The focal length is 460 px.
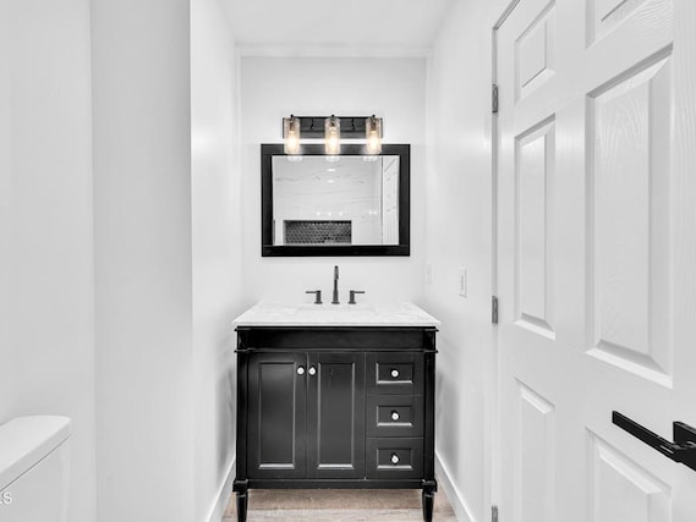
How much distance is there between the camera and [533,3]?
135 centimetres

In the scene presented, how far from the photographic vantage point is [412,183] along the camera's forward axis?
2.91m

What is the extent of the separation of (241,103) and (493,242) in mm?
1890

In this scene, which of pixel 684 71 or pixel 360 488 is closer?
pixel 684 71

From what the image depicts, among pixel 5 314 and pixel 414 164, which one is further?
pixel 414 164

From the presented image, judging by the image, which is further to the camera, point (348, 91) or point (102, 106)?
point (348, 91)

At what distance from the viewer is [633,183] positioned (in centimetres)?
92

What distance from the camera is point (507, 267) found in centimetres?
156

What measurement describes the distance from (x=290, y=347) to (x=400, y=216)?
1.16m

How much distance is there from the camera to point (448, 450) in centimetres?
242

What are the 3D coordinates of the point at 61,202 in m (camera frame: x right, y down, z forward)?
(-0.68, -0.14, 1.11)

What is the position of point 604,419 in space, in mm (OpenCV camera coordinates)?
(568, 351, 1021)

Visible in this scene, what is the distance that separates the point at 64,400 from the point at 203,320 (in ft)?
2.75

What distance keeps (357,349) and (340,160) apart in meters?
1.26

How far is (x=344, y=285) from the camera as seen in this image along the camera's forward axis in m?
2.89

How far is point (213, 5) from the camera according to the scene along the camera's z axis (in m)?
2.16

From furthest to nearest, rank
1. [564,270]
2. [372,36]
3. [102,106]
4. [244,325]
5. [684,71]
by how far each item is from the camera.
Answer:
[372,36] → [244,325] → [102,106] → [564,270] → [684,71]

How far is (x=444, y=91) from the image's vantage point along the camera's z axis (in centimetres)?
242

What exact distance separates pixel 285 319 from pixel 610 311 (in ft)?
4.76

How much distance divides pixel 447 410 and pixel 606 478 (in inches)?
58.2

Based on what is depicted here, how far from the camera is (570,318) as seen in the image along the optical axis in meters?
1.15

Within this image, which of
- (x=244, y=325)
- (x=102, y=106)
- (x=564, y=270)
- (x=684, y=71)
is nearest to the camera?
(x=684, y=71)

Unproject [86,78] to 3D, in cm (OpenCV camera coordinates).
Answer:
(-68, -47, 121)
